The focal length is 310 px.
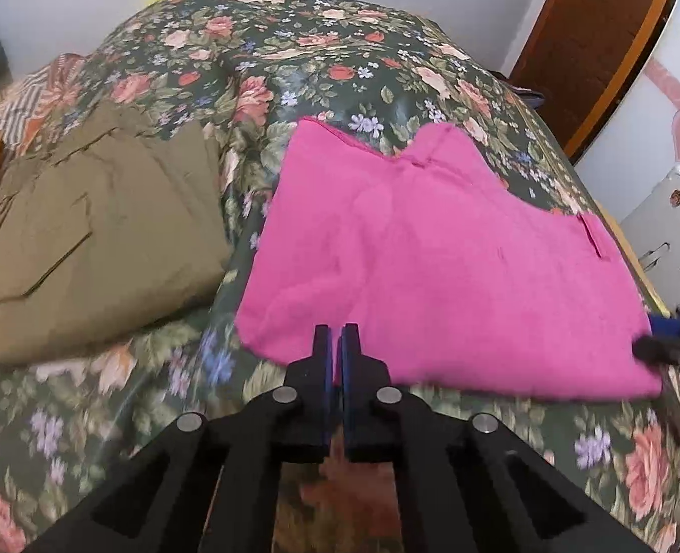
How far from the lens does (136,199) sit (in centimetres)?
15.8

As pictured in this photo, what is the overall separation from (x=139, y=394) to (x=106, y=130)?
0.203 meters

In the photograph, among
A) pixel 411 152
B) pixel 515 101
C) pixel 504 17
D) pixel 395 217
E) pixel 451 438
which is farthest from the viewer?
pixel 504 17

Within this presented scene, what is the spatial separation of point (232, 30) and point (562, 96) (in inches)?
80.92

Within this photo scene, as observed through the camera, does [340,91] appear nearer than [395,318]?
No

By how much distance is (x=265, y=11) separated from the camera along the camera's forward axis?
1.147 ft

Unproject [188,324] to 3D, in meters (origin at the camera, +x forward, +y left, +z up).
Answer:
(0.152, 0.082, -0.027)

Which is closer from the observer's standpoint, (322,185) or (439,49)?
(322,185)

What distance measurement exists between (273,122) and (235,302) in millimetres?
150

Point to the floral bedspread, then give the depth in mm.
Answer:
(336,60), 237 mm

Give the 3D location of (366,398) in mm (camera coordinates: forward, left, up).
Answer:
(80, -7, -34)

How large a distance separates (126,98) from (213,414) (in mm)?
362

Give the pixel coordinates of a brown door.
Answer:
[602,34]

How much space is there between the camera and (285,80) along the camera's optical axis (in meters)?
0.217

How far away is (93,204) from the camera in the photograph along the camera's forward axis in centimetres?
14.4

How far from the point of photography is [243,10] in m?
0.325

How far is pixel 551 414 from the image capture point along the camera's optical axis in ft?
0.450

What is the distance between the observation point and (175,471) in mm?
49

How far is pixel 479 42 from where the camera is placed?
1.453 metres
